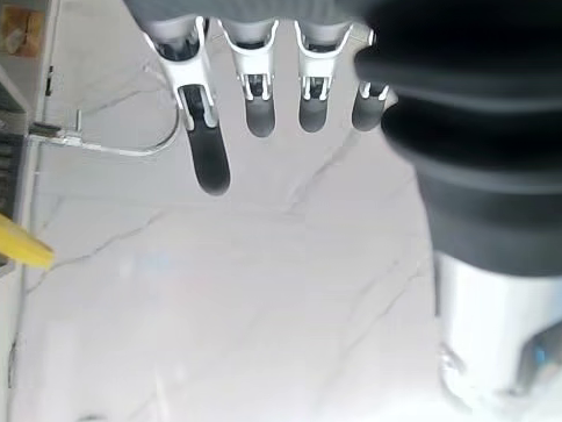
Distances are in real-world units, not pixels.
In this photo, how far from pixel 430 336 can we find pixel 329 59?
4.667 ft

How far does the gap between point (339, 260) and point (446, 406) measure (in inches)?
30.89

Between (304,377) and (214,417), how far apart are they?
0.944ft

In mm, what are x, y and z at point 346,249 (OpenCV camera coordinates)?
(219, 129, 1199)

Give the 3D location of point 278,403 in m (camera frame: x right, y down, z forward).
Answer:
(-0.009, 0.593, 1.125)

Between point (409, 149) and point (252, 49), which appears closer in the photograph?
point (409, 149)

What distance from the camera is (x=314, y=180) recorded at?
1158 mm

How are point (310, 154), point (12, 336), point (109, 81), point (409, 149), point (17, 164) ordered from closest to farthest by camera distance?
point (409, 149) → point (17, 164) → point (12, 336) → point (109, 81) → point (310, 154)

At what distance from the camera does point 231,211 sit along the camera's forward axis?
1070 mm

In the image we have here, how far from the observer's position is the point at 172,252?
1.015 metres

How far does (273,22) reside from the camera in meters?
0.121

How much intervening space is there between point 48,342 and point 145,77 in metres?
0.702

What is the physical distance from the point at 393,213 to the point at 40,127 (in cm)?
103.7

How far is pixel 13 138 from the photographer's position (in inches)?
29.68

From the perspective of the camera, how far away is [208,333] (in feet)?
3.443

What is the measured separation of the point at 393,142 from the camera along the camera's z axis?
68 millimetres

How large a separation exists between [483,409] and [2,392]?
1.047 metres

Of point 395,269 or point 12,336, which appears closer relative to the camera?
point 12,336

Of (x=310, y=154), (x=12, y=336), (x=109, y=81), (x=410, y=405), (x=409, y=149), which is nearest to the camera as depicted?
(x=409, y=149)

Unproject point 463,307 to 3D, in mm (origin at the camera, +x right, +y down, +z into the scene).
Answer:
(35, 19, 68)

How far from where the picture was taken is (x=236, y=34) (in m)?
0.121

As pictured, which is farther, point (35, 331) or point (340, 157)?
point (340, 157)

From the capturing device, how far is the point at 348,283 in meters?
1.204
